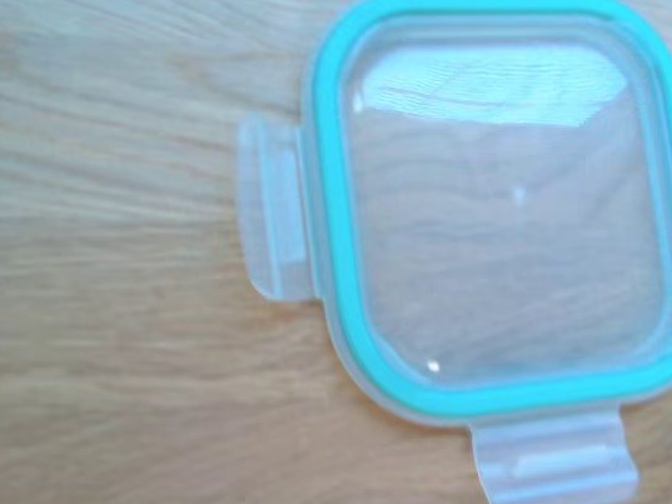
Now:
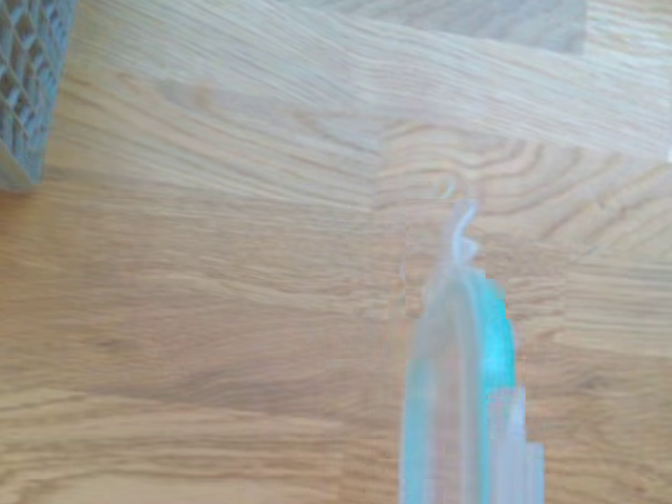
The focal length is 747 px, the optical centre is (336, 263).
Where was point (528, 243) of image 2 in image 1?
[568, 233]
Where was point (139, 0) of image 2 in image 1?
out of view
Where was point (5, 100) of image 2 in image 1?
out of view
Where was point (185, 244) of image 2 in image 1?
[23, 323]
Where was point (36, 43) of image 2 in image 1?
out of view
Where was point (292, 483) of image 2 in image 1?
out of view
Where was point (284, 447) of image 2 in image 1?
out of view
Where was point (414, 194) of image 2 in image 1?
[391, 182]
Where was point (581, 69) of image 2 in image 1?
out of view
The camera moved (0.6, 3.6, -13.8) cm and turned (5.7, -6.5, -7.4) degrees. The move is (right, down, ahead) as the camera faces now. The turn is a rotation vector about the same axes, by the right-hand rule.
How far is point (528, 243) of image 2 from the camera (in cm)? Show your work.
Same point in image 1: (568, 233)
Lens distortion: small
Corrected for the turn = (568, 233) rotated by (-5.7, 6.5, 7.4) degrees = (663, 345)
Disparity in x = 663 − 528 = 135 px
Pixels from centre = 663 − 336 = 327 px
Depth = (focal length × move right − pixels from centre × move ahead) ÷ disparity = (747 × 0.6 − 327 × (-13.8)) ÷ 135 = (448.2 − (-4512.6)) ÷ 135 = 4960.8 ÷ 135 = 36.7 cm
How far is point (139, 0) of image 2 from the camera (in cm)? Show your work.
Same point in image 1: out of view, so can't triangulate
Depth ≈ 36.5 cm
